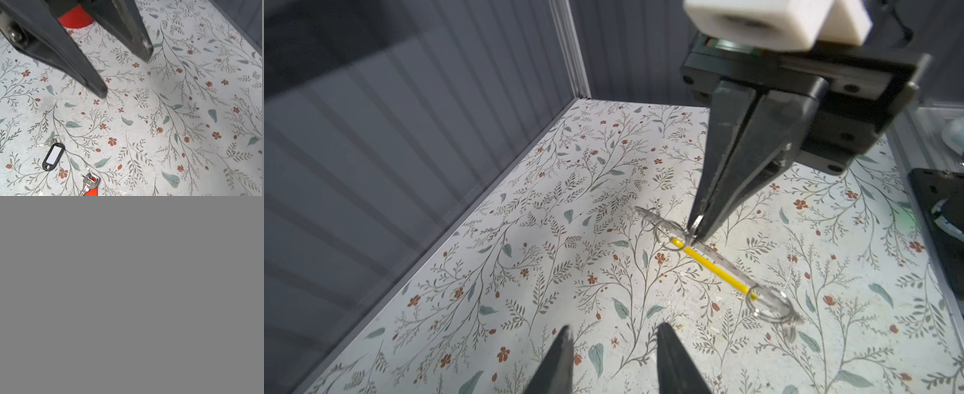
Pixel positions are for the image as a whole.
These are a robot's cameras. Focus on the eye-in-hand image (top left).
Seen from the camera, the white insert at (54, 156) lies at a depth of 12.5 in.
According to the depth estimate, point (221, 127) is 14.2 in from the camera.
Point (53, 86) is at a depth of 16.4 in.
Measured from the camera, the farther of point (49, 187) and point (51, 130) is point (51, 130).
